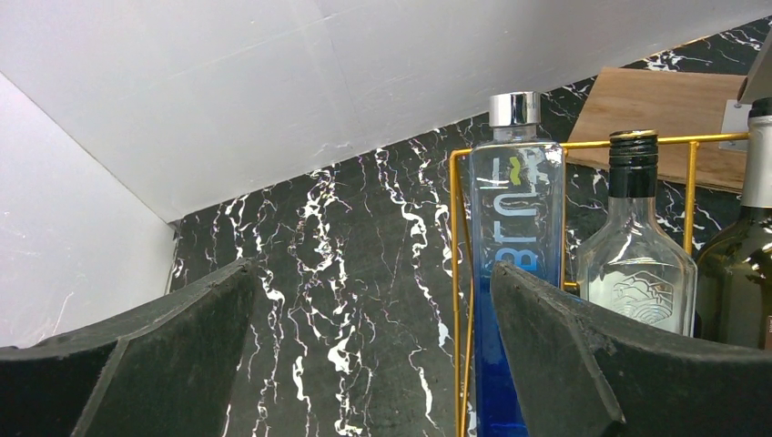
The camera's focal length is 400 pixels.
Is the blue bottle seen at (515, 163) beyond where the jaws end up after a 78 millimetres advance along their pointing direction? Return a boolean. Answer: True
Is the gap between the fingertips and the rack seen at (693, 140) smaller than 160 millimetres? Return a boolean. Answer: False
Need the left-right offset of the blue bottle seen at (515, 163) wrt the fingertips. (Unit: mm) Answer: Right 95 millimetres
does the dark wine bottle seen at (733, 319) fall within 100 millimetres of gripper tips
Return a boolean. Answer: False
